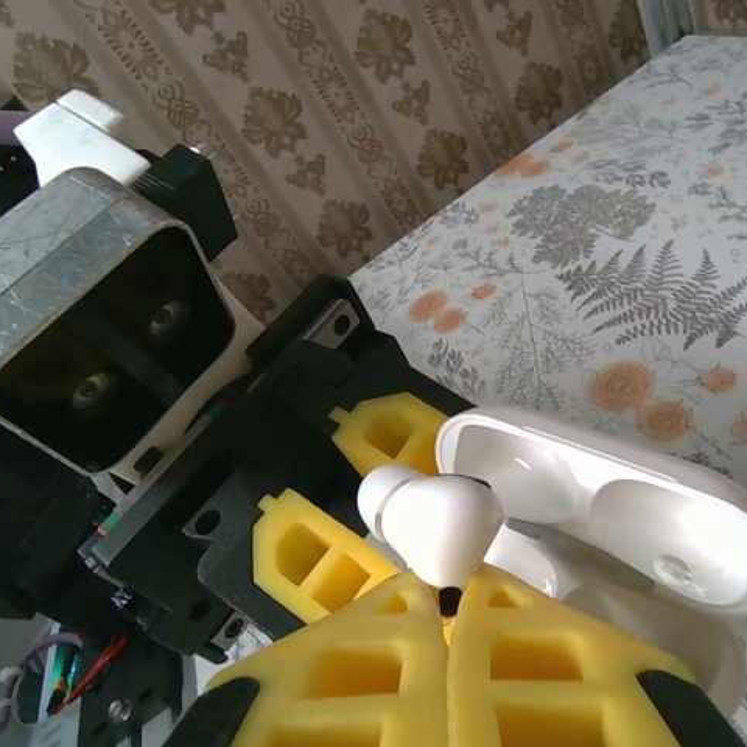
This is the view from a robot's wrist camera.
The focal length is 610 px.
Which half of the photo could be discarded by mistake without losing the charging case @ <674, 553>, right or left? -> Left.
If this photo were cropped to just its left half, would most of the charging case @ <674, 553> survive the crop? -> No.
